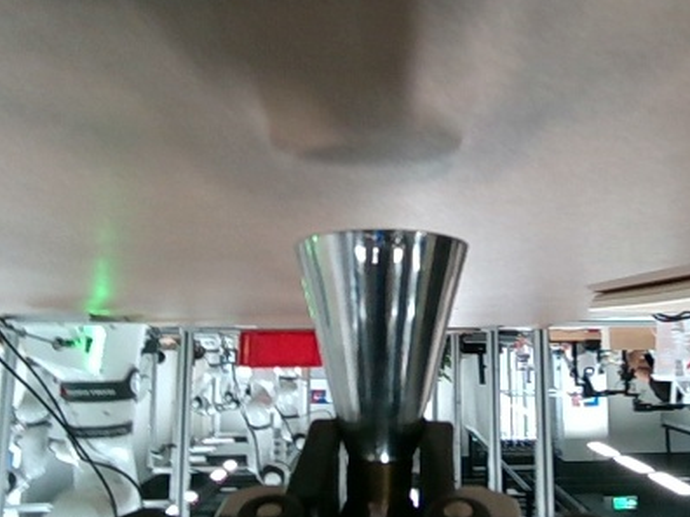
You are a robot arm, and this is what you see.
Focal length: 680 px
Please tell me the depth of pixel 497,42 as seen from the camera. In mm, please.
95 millimetres

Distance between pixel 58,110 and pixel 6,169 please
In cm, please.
5.6 centimetres

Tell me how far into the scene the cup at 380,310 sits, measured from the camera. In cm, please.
14.0 centimetres

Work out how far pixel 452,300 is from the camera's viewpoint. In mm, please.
149 millimetres

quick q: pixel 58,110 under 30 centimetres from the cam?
yep

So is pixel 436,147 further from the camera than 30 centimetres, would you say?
nope

